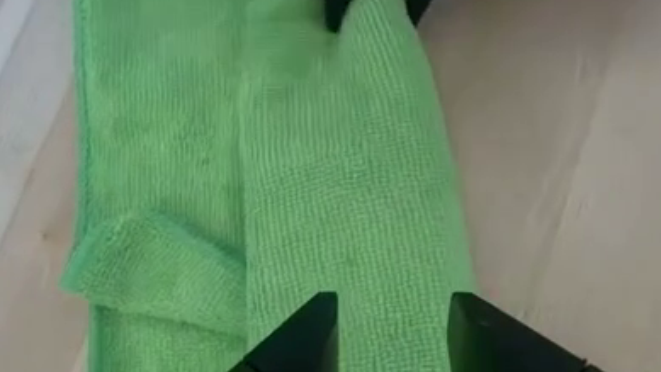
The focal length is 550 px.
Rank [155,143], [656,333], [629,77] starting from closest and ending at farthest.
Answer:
1. [656,333]
2. [629,77]
3. [155,143]

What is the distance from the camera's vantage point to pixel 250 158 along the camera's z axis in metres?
0.19

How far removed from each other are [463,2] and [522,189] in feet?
0.23

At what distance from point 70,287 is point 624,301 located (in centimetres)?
17.9

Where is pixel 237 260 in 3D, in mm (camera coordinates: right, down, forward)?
(-32, 26, 186)

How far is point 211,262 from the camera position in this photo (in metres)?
0.18

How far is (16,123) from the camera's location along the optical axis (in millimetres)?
220

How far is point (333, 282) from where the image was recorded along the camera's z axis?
0.567 ft

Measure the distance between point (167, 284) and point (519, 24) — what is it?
0.15 m

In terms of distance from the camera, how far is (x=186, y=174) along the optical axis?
202 millimetres

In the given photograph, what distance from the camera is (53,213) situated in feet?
0.68

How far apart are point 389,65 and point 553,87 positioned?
55 mm

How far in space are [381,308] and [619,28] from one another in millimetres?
124

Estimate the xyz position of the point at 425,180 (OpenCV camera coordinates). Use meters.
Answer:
(0.031, -0.001, 0.178)

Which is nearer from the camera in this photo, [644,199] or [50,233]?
[644,199]

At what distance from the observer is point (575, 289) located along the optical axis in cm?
16.8

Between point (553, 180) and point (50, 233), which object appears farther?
point (50, 233)

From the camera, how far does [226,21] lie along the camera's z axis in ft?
0.70

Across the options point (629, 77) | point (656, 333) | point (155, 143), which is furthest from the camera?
point (155, 143)

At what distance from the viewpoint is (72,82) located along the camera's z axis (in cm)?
22.0

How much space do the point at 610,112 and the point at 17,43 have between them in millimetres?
227

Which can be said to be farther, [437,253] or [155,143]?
[155,143]

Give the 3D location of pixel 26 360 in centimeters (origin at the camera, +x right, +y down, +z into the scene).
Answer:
(-10.9, 6.3, 19.4)
